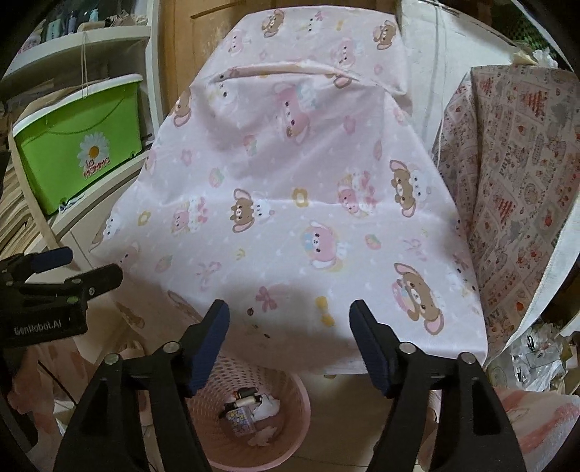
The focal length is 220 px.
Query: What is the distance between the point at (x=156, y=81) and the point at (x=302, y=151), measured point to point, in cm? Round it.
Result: I'd say 59 centimetres.
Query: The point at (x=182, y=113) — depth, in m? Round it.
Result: That's 0.29 metres.
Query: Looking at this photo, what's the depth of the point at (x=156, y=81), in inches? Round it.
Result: About 18 inches.
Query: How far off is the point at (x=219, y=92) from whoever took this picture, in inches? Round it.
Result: Somewhere near 10 inches.
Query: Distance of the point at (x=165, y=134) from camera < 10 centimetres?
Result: No
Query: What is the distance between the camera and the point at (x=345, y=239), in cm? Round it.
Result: Its depth is about 28 centimetres.
